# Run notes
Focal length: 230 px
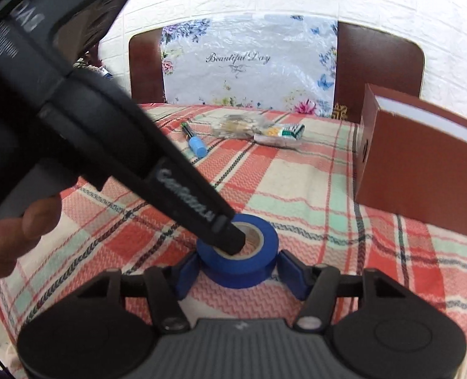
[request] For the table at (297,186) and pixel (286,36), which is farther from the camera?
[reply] Pixel (286,36) is further.
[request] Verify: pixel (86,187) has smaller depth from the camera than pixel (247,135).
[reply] yes
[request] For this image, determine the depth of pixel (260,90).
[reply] Pixel (260,90) sits about 51.1 centimetres away.
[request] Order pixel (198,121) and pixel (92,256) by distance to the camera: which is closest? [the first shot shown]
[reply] That would be pixel (92,256).
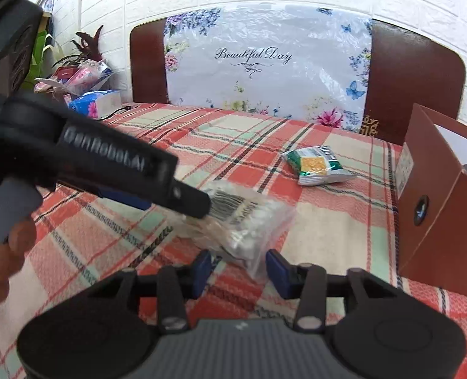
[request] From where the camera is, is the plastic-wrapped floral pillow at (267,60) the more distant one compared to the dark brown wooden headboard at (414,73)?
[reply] yes
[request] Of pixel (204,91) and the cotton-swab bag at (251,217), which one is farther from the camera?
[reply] The more distant is pixel (204,91).
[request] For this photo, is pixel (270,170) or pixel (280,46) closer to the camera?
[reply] Pixel (270,170) is the nearer one.
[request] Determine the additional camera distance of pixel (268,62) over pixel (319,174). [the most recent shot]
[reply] About 17.5 centimetres.
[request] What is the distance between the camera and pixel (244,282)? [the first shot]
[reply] 12.5 centimetres from the camera.
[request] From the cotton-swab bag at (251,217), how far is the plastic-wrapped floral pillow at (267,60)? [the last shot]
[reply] About 38.5 centimetres apart.
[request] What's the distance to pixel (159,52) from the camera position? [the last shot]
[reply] 50.0 centimetres.
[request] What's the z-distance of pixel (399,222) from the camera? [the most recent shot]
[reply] 18.5 centimetres from the camera.
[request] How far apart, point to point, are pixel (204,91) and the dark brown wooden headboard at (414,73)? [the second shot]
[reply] It comes to 45.3 centimetres.
